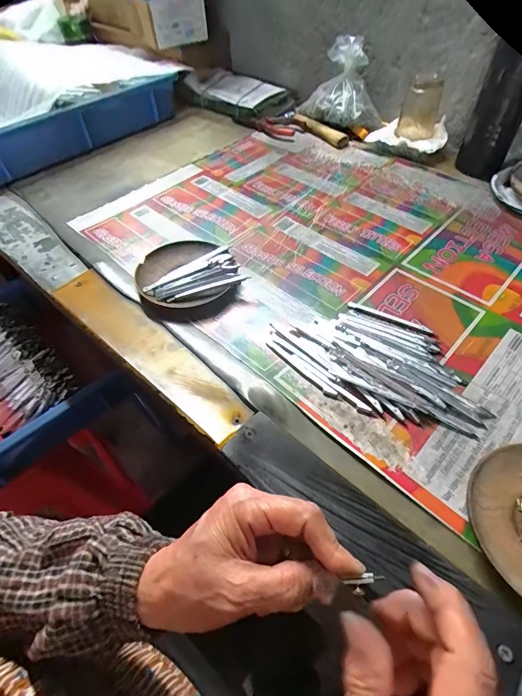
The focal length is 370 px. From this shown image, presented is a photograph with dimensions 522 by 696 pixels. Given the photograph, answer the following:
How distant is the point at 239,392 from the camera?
0.338 metres

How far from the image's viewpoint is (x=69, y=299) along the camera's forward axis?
0.440 metres

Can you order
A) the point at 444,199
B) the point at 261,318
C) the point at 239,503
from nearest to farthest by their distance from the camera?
the point at 239,503, the point at 261,318, the point at 444,199

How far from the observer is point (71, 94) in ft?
1.888

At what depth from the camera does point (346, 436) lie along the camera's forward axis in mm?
310

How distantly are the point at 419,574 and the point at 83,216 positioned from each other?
577 mm

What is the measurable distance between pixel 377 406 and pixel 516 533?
0.420 ft

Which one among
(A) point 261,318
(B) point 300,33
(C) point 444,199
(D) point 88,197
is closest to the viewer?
(A) point 261,318

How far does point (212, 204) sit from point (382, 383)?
0.360m

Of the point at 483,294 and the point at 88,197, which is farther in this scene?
the point at 88,197

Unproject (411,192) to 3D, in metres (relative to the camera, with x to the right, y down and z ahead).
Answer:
(0.221, -0.228, 0.539)

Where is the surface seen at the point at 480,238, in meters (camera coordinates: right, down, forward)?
(0.278, -0.139, 0.467)

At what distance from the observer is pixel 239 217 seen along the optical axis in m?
0.512

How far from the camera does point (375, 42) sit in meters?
0.591

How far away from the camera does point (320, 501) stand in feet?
0.897

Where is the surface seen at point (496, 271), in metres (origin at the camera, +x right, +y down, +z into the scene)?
(0.276, -0.090, 0.431)

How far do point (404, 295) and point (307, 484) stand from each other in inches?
9.61

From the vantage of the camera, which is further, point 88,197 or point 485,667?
point 88,197

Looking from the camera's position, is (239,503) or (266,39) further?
(266,39)

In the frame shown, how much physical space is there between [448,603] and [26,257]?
0.556 meters

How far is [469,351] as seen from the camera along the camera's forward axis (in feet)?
1.189

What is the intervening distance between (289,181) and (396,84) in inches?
9.71

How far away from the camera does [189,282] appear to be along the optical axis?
41.6cm
